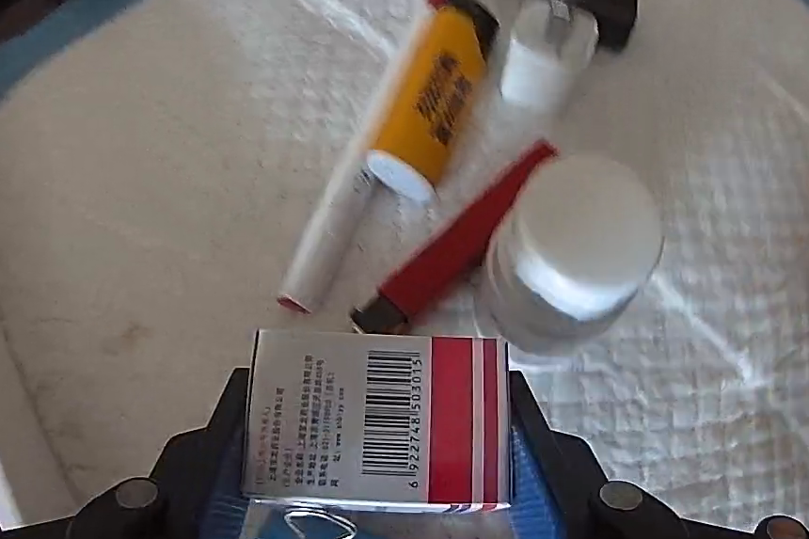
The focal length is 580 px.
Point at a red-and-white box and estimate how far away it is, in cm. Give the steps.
Pixel: (363, 421)
Endpoints: (248, 416), (508, 427)
Size in pixels = √((508 − 248)² + (427 − 416)²) = 260 px
Physical size ≈ 4.7 cm
Distance from the camera = focal length × physical size / size in pixels = 580 × 4.7 / 260 = 10.5 cm
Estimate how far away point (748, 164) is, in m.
0.179
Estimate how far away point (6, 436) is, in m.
0.119
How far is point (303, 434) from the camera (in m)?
0.099
